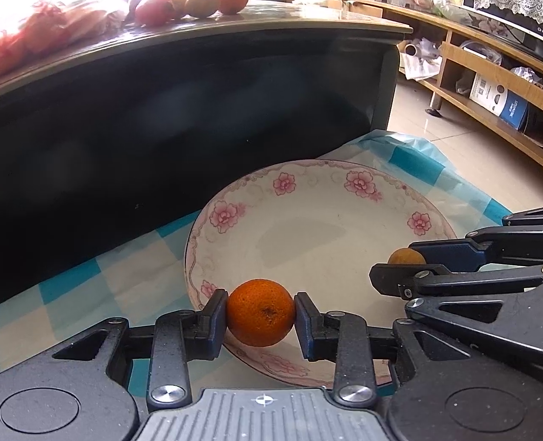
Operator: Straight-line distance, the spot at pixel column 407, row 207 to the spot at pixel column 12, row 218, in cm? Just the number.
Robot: 29.9
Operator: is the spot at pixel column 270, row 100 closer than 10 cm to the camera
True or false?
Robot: False
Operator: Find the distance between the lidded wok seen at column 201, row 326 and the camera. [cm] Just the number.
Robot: Can't see any lidded wok
